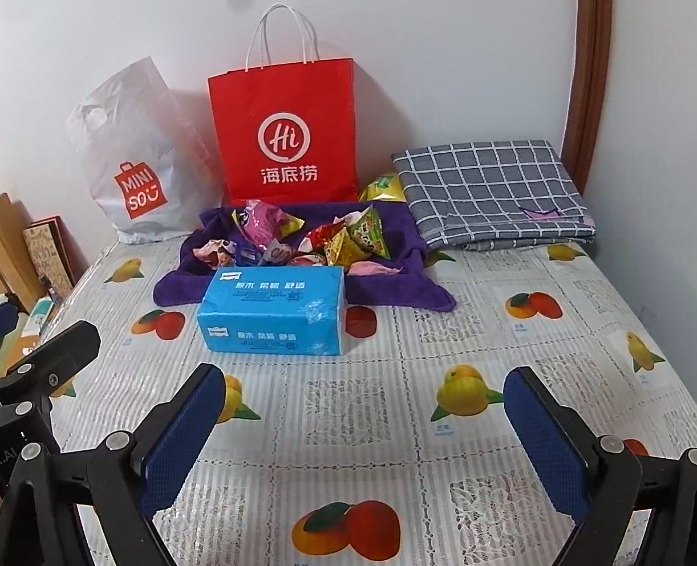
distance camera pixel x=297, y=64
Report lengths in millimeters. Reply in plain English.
It's about 446 millimetres away.
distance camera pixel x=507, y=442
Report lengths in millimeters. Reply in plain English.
It's about 270 millimetres away.
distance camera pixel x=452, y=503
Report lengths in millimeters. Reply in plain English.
It's about 234 millimetres away.
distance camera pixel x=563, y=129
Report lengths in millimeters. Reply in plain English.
It's about 598 millimetres away.
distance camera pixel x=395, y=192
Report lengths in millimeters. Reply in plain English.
It's about 585 millimetres away.
